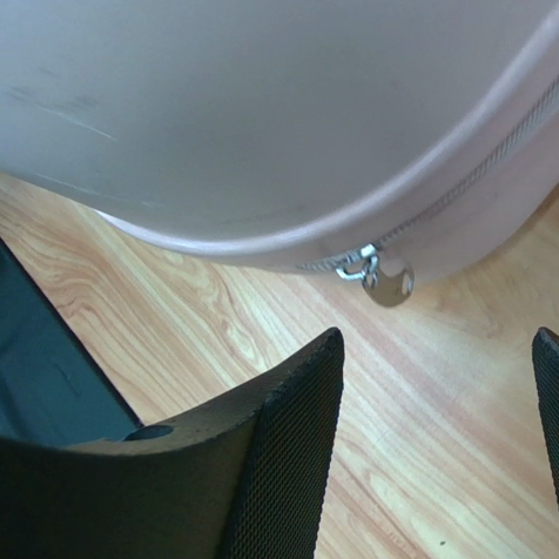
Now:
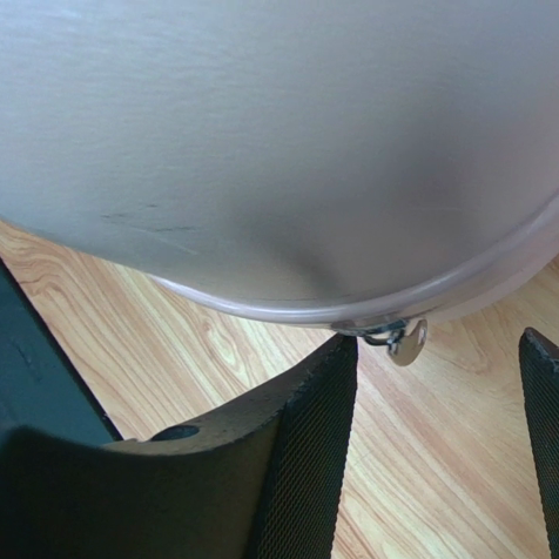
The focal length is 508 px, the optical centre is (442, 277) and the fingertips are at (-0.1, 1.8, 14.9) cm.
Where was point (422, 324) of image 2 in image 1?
[408, 271]
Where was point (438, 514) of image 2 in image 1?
[464, 484]
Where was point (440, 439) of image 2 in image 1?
[459, 408]
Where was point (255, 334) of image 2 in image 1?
[270, 326]
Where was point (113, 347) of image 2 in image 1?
[142, 356]
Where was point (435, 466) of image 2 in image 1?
[456, 435]
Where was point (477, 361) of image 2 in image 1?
[487, 324]
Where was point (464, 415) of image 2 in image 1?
[480, 380]
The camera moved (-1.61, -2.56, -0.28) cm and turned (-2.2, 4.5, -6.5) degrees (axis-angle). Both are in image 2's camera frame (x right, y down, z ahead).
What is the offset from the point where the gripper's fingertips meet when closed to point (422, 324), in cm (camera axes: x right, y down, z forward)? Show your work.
Match in image 1: (408, 271)
Lens distortion: small
With the camera's turn undone = (408, 271) rotated by (2.2, -4.5, 6.5) degrees = (370, 245)
Parallax in y = 245 - 324 = -79 px
Pixels from centre = 245 - 277 = -32 px
Depth = (focal length × move down - pixels from centre × move ahead) / parallax = (508 × (-2.56) - (-32) × (-0.28)) / (-79) = (-1300.48 - 8.96) / (-79) = -1309.44 / (-79) = 16.6 cm
Right of the camera = (x - centre x) × depth / focal length = (422 - 442) × 16.6 / 508 = -0.7 cm
Down from the camera = (y - centre y) × depth / focal length = (324 - 277) × 16.6 / 508 = 1.5 cm
Offset = (right, down, depth) - fingertips = (-0.7, 1.5, 16.6) - (-0.1, 1.8, 14.9) = (-0.6, -0.3, 1.7) cm
If I closed now, would that point be between the fingertips? maybe
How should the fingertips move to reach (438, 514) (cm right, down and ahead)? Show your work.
Match in image 1: (464, 484)
Lens distortion: small
With the camera's turn undone = (464, 484) rotated by (2.2, -4.5, 6.5) degrees = (402, 461)
Parallax in y = 461 - 514 = -53 px
Pixels from centre = 461 - 277 = 184 px
Depth = (focal length × move down - pixels from centre × move ahead) / parallax = (508 × (-2.56) - 184 × (-0.28)) / (-53) = (-1300.48 - (-51.52)) / (-53) = -1248.96 / (-53) = 23.6 cm
Right of the camera = (x - centre x) × depth / focal length = (438 - 442) × 23.6 / 508 = -0.2 cm
Down from the camera = (y - centre y) × depth / focal length = (514 - 277) × 23.6 / 508 = 11.0 cm
Offset = (right, down, depth) - fingertips = (-0.2, 11.0, 23.6) - (-0.1, 1.8, 14.9) = (-0.1, 9.2, 8.7) cm
If I closed now, would that point be between the fingertips? no
